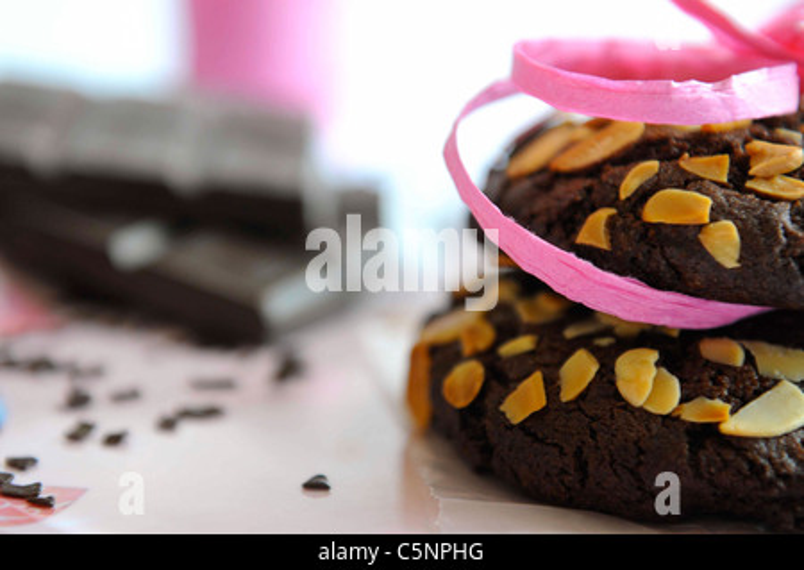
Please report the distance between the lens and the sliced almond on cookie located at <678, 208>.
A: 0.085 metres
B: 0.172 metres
B
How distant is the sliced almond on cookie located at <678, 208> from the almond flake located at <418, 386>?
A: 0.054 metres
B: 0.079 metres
A
